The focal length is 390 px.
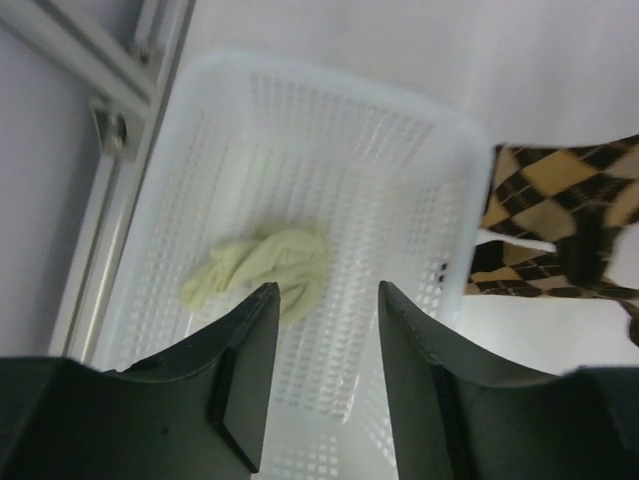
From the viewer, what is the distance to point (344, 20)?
426 mm

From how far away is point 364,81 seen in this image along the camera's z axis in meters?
0.328

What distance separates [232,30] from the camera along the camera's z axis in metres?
0.417

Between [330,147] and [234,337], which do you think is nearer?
[234,337]

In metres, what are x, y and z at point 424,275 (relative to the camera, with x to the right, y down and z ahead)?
(0.090, 0.031, 0.353)

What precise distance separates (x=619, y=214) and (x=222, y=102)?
1.070 feet

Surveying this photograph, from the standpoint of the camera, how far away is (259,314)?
0.362 ft

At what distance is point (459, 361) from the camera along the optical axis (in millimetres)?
75

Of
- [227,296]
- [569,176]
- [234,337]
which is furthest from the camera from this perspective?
[227,296]

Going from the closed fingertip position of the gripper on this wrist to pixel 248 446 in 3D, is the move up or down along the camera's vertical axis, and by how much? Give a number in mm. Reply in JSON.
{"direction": "down", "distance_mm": 31}

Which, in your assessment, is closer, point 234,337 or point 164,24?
point 234,337

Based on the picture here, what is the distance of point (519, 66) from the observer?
1.417 feet

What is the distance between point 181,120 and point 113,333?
0.181 meters

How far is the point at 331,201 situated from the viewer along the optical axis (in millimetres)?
404

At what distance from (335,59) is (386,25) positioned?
0.230 feet

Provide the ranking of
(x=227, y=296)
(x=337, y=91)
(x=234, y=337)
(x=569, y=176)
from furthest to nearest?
1. (x=227, y=296)
2. (x=337, y=91)
3. (x=569, y=176)
4. (x=234, y=337)

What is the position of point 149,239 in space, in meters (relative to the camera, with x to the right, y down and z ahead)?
(-0.143, -0.001, 0.323)

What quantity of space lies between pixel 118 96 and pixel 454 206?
0.322m

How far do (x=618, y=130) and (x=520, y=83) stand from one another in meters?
0.121

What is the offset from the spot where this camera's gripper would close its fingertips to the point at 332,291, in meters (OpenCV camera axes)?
(0.008, 0.032, 0.253)

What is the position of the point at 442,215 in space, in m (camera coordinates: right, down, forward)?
(0.106, -0.023, 0.353)

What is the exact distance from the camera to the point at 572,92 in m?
0.433

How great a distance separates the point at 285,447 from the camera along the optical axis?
1.164 ft

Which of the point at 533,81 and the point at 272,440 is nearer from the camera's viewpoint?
the point at 272,440

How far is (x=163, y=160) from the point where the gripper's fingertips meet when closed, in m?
0.230

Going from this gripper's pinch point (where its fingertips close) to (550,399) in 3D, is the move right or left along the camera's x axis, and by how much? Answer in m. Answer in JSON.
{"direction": "right", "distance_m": 0.022}

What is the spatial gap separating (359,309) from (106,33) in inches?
13.08
